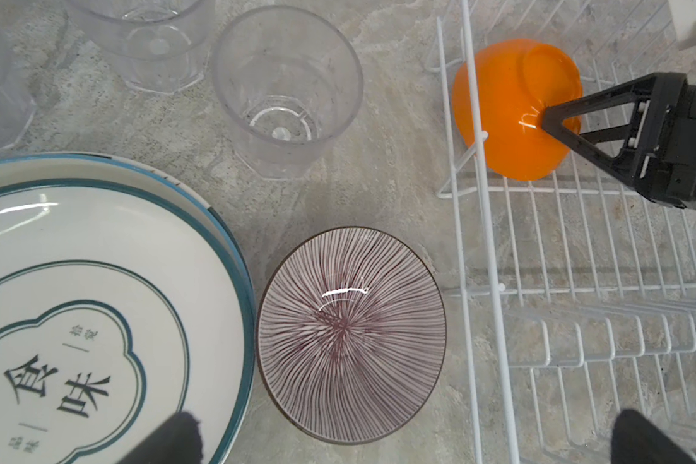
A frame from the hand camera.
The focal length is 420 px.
gripper advance to level with the orange bowl at column 527, row 74: 0.261 metres
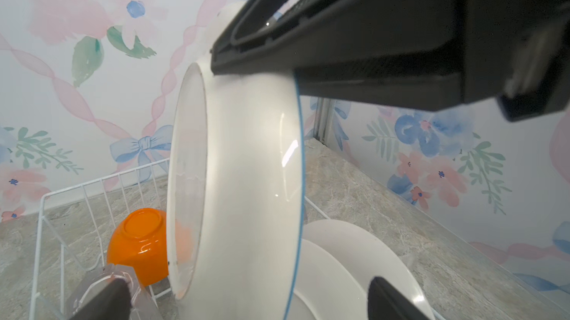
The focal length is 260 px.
gripper advance to level with the orange bowl at column 136, row 248: 0.197 metres
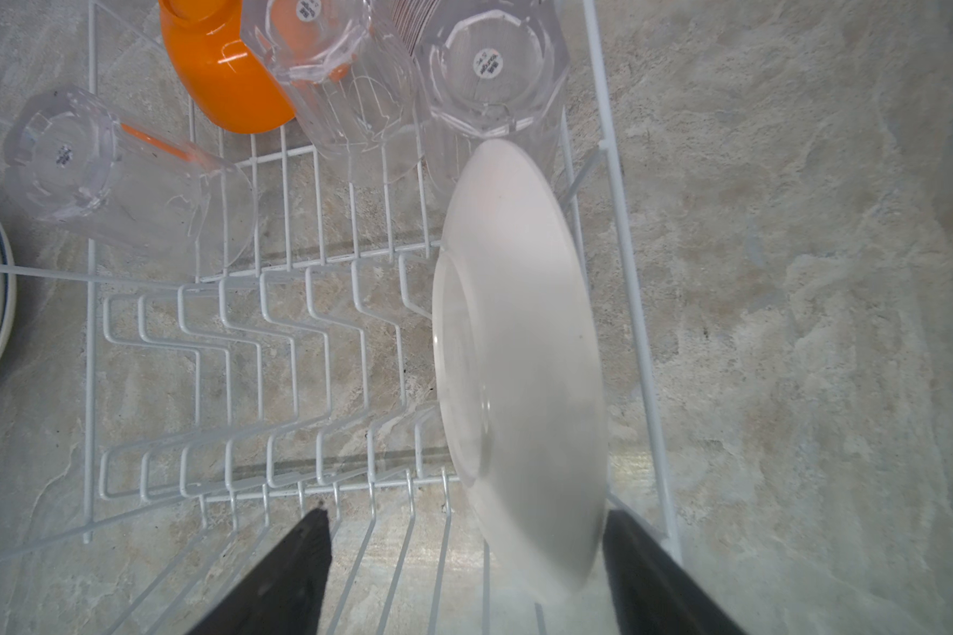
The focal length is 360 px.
gripper advance to level with the orange bowl at column 230, row 84: 0.223 metres
